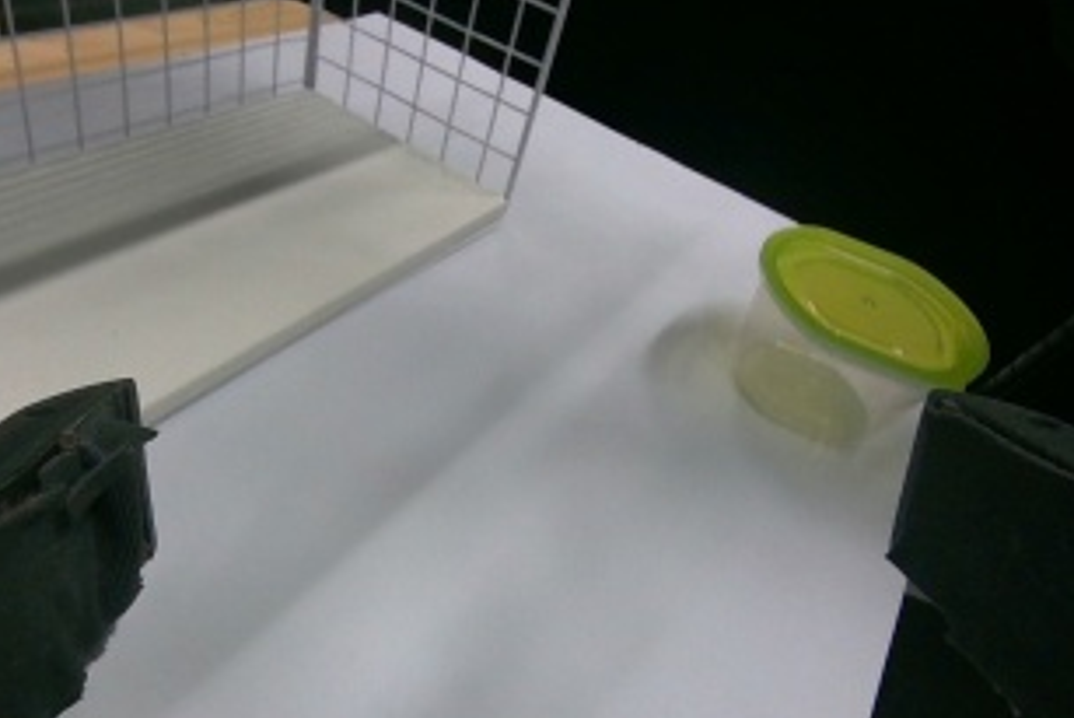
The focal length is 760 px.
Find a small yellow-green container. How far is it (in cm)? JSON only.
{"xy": [862, 337], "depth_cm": 32.5}
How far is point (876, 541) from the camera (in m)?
0.315
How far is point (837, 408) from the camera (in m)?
0.334
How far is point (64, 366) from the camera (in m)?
0.267
